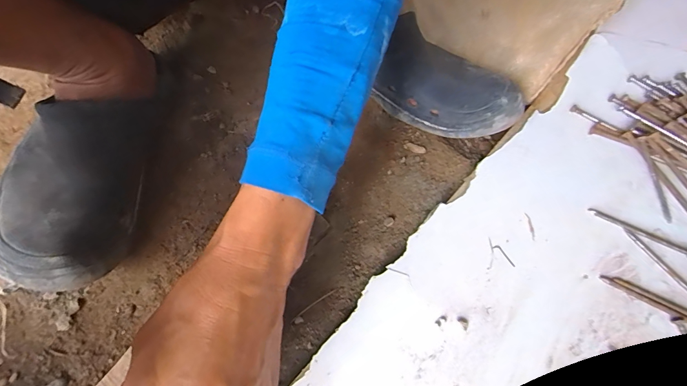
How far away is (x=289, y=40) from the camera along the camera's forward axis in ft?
0.735

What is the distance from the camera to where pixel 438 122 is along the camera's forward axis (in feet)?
1.129

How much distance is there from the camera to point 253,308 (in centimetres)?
19.5

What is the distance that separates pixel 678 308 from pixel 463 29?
33.6 cm

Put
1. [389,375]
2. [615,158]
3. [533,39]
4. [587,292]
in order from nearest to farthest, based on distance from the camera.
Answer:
[389,375]
[587,292]
[615,158]
[533,39]

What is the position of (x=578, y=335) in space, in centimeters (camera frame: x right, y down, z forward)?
(16.8, 10.2, 26.2)

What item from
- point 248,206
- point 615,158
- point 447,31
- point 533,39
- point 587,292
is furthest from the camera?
point 447,31

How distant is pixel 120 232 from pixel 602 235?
0.397 meters

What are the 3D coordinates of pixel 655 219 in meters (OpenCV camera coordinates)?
(0.257, 0.022, 0.302)

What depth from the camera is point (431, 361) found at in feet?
0.840

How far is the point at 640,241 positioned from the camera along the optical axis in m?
0.292

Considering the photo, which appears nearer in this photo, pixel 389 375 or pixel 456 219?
pixel 389 375

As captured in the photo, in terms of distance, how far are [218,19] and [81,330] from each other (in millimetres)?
407

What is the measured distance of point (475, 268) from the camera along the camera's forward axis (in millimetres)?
287

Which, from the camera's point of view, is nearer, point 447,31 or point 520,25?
point 520,25

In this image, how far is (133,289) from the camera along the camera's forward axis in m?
0.299

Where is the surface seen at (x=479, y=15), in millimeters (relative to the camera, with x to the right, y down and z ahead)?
(160, -210, 426)

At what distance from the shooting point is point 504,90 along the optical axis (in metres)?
0.332

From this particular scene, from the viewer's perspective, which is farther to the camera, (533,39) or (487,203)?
(533,39)

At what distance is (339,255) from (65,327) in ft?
0.722

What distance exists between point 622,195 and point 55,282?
45.2cm

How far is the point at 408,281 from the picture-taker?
28.2cm

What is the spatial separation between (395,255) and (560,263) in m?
0.130
